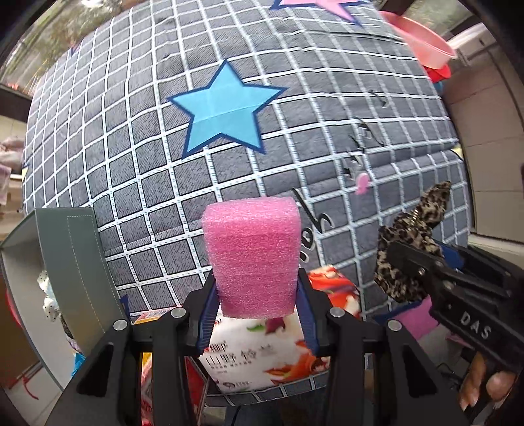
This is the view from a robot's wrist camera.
Input: Give your best guess for how wide the pink foam block located at 252,237 is. Answer in a sentence.
Output: To grasp the pink foam block located at 252,237, the gripper must open about 4.1 centimetres.
Input: Checking: how far is the pink foam block located at 252,237 from my camera right now? Answer in a sentence.
Output: The pink foam block located at 252,237 lies at roughly 8.4 centimetres from the camera.
